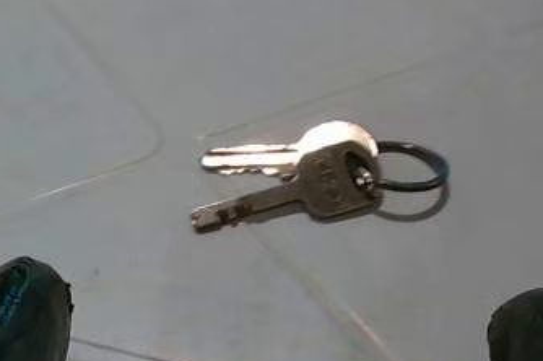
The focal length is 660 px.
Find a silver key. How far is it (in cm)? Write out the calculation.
Pixel: (335, 181)
Edge pixels: (190, 216), (379, 169)
Span in pixels = sqrt((379 - 190)^2 + (216 - 169)^2) = 195 px
Real span: about 5.3 cm
Distance = focal length * real span / span in pixels = 660 * 5.3 / 195 = 17.9 cm
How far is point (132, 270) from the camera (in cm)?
16.8
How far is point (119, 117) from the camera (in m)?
0.202
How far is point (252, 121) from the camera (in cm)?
19.7
